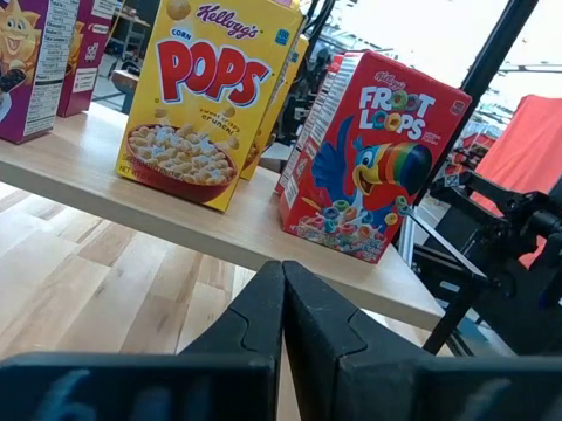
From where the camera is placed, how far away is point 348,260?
0.260 meters

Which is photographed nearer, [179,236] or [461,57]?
[179,236]

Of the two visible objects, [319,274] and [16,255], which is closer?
[319,274]

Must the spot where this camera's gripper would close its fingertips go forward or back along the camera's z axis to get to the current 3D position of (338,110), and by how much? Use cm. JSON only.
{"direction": "forward", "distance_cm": 11.8}

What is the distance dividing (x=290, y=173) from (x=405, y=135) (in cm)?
8.5

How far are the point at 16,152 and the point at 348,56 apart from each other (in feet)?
0.664

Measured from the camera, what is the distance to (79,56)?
0.271m

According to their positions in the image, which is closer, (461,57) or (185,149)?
(185,149)

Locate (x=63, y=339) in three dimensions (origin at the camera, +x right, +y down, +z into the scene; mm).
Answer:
(-169, 101, 280)

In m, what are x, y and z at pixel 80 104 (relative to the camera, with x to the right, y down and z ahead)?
(-0.169, -0.089, 0.306)

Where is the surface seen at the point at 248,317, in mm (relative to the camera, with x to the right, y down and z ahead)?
(-6, 20, 69)

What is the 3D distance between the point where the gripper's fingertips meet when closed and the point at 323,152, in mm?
142

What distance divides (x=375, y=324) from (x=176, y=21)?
194mm

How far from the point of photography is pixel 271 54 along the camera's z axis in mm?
210

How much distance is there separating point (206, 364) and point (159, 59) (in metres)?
0.206

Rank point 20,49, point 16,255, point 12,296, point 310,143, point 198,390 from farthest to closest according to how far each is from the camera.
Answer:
1. point 16,255
2. point 12,296
3. point 310,143
4. point 20,49
5. point 198,390

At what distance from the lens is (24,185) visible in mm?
190

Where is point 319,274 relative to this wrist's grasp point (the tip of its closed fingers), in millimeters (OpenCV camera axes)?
(21, 17, 114)

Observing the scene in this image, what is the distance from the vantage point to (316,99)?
27.4 centimetres

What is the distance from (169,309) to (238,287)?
0.348ft

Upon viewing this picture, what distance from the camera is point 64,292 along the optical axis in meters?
0.324

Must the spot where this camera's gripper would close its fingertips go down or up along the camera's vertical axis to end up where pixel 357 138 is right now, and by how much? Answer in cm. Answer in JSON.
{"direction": "up", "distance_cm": 6.3}

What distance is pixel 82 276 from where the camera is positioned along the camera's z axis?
35.3cm

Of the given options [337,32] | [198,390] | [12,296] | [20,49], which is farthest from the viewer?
[337,32]

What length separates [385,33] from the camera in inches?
164.99

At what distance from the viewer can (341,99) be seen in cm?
22.5

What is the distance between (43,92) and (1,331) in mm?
181
